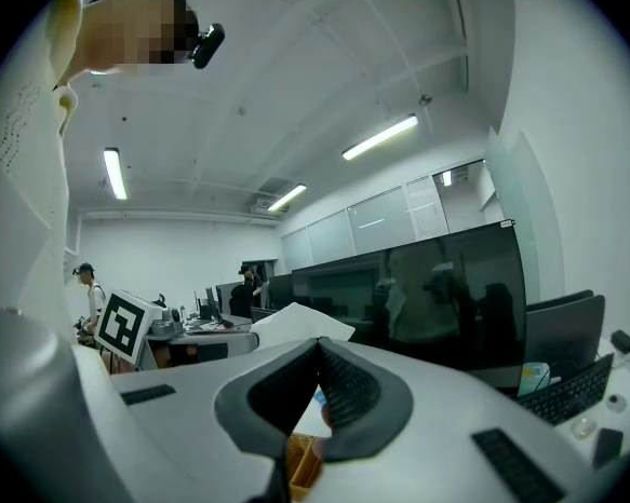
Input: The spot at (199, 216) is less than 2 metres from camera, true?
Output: no
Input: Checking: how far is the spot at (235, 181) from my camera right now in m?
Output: about 3.2 metres
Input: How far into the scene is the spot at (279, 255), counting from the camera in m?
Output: about 4.6 metres
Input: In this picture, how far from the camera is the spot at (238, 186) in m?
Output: about 3.4 metres
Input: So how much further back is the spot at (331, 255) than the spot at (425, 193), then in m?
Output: about 1.2 metres
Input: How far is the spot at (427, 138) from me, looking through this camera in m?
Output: about 2.0 metres
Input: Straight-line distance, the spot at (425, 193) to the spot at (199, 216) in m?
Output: about 4.5 metres
